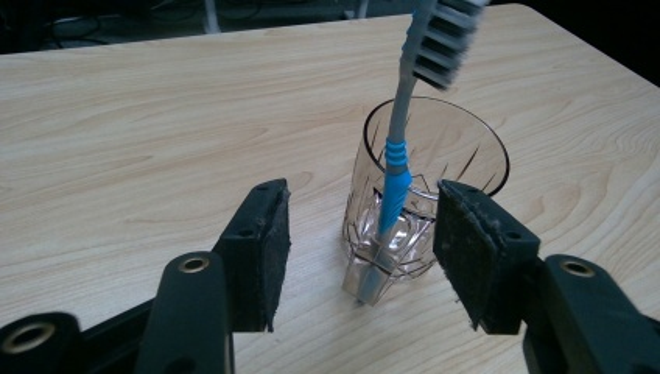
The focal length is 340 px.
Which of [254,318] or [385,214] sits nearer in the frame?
[254,318]

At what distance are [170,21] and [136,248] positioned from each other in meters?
1.675

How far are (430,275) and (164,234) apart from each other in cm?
18.9

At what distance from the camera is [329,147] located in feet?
1.005

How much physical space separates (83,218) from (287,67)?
243 mm

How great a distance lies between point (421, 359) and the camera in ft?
0.672

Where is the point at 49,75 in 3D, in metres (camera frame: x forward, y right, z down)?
(0.318, -0.267, -0.106)

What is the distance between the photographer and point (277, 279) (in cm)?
8.8

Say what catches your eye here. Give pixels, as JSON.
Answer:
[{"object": "clear cut-glass tumbler", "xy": [435, 179]}]

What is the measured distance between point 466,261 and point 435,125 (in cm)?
14.3

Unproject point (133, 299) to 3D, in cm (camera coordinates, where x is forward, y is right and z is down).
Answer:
(20.5, -12.0, 6.9)

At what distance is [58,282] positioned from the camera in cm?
20.5

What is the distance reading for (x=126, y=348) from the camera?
0.060 m

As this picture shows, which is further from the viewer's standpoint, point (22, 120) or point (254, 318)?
point (22, 120)

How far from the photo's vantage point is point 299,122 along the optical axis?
0.321 m

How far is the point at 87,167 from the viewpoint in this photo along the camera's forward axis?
259 millimetres

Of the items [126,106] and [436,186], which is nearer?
[436,186]

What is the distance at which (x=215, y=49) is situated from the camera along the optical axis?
378mm
